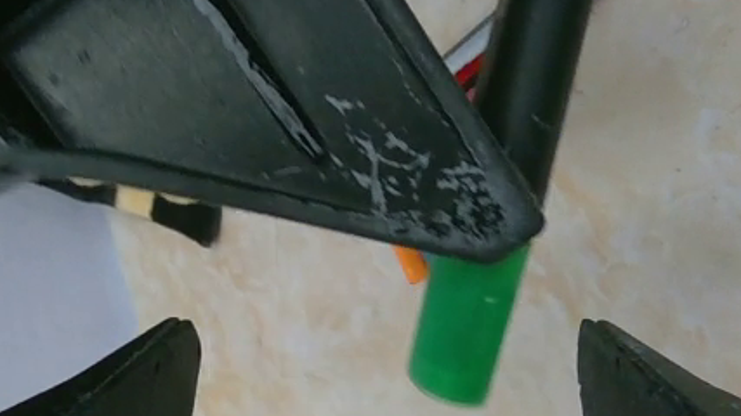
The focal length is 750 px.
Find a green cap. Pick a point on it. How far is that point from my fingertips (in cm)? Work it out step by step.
Where the fingertips would meet: pixel (386, 345), depth ≈ 14.9 cm
Green cap: pixel (469, 290), depth ≈ 12.6 cm
Forward = object depth - fingertip depth = 12.6 - 14.9 = -2.3 cm
Right of the fingertips ≈ 1.4 cm
Down from the fingertips ≈ -1.2 cm
Distance = sqrt(forward^2 + right^2 + down^2) = sqrt((-2.3)^2 + 1.4^2 + (-1.2)^2) = 2.9 cm
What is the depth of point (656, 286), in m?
0.313
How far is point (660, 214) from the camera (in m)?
0.308
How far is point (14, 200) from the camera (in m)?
0.652
